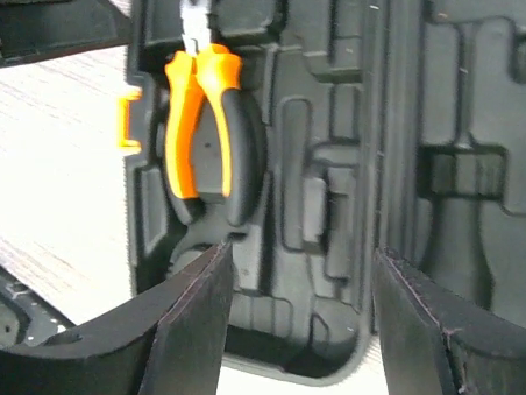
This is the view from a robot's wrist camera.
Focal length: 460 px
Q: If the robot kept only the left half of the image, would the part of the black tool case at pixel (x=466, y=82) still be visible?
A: no
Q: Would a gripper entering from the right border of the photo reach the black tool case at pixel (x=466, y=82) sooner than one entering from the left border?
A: yes
